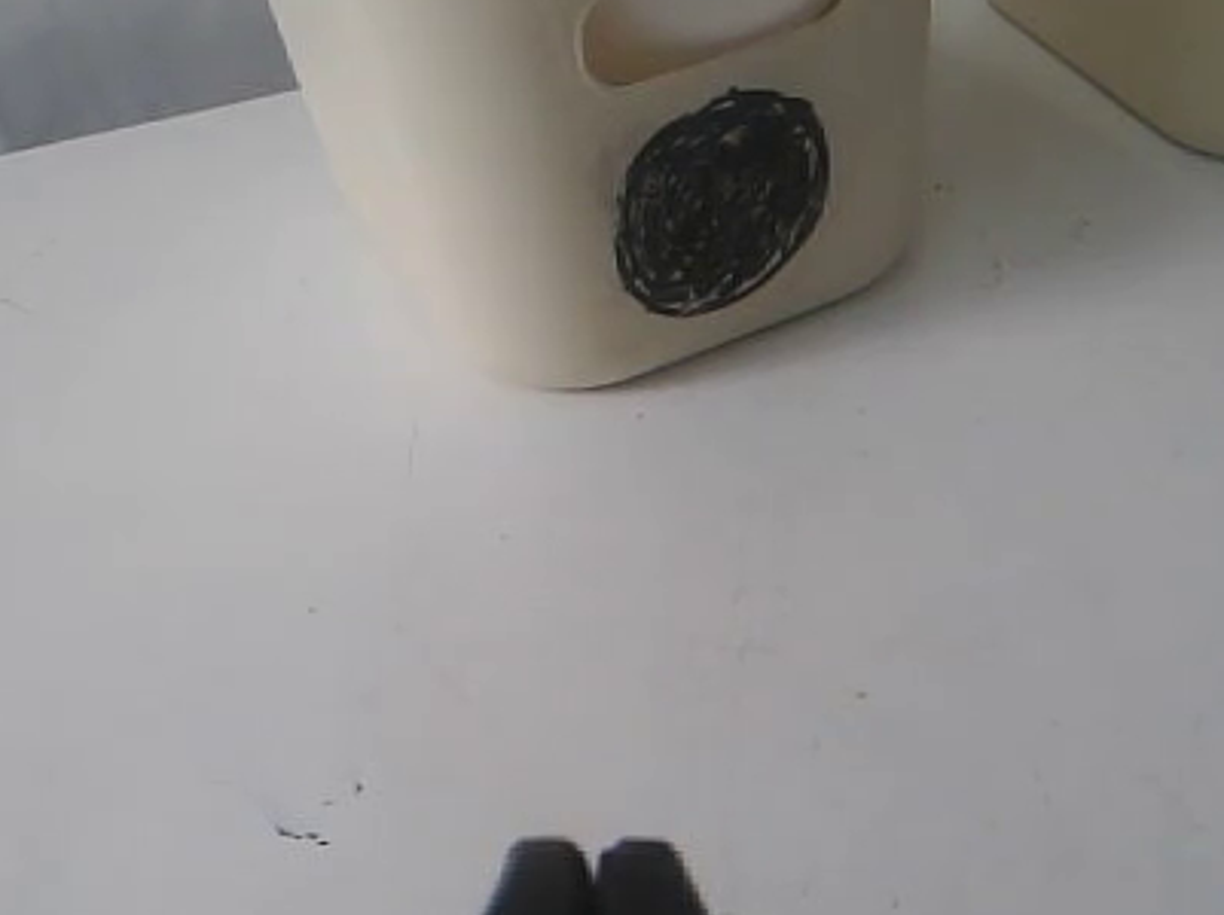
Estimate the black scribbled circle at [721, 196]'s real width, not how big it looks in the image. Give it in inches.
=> approximately 2.7 inches
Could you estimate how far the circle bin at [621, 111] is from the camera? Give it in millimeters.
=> approximately 391 millimeters
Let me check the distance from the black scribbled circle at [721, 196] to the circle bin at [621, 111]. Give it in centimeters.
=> approximately 4.4 centimeters
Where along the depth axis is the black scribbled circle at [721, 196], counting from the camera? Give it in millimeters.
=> approximately 420 millimeters
